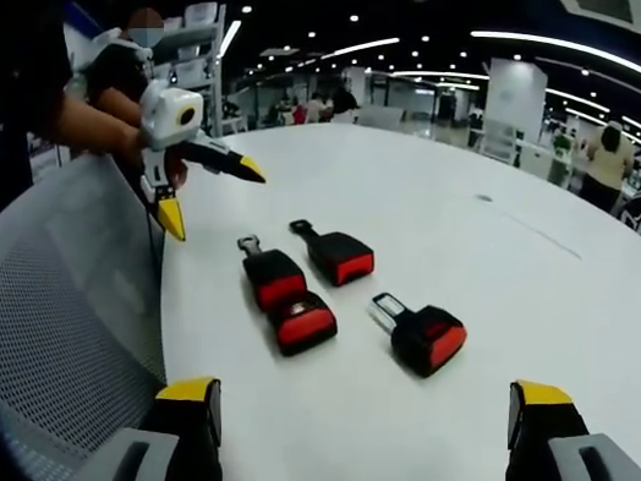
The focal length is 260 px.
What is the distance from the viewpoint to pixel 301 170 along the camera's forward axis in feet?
2.19

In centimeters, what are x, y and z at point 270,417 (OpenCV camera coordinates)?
(-4.0, 12.5, 15.3)

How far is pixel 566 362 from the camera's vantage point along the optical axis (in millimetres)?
144

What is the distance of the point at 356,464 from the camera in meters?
0.12

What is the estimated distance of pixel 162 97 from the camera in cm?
23.6

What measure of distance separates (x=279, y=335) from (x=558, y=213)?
68.8 cm

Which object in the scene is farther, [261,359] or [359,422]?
[261,359]

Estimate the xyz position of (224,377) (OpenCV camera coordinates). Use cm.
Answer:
(-8.3, 11.0, 18.3)

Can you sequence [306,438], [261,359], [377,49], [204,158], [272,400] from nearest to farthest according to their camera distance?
[306,438] < [272,400] < [261,359] < [204,158] < [377,49]

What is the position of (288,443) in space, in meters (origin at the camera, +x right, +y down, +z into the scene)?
(-0.027, 0.135, 0.135)

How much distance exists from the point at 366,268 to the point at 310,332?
0.11 meters

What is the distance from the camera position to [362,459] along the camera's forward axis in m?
0.12

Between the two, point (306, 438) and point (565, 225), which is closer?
point (306, 438)

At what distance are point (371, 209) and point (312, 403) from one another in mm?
339

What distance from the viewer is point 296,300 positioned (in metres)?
0.22

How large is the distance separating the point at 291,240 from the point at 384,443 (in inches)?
11.04

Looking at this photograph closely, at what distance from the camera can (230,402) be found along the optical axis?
6.43 inches

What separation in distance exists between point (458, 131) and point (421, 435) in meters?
5.33

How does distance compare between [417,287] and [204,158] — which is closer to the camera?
[417,287]

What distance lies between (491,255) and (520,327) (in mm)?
138

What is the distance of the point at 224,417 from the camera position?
0.15m

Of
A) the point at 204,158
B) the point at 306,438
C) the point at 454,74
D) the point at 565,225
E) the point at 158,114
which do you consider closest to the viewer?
the point at 306,438

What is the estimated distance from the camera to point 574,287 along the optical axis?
230mm
